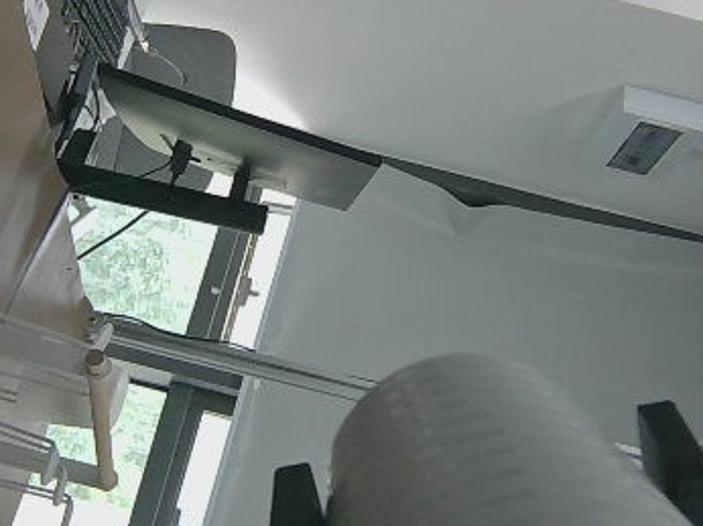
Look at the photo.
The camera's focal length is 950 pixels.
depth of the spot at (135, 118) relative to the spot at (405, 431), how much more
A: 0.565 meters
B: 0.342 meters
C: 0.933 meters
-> C
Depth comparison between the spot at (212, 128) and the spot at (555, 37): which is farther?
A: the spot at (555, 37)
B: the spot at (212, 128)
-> A
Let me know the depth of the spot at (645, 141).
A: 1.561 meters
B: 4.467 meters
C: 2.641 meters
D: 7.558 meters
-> C
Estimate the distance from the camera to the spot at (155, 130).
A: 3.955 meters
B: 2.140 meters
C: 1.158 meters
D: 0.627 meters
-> C
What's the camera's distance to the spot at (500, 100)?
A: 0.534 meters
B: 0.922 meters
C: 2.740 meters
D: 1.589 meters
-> C
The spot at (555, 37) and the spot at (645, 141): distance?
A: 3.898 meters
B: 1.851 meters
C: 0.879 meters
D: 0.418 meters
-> D
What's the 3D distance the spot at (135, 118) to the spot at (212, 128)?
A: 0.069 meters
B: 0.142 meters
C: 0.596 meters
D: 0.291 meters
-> B
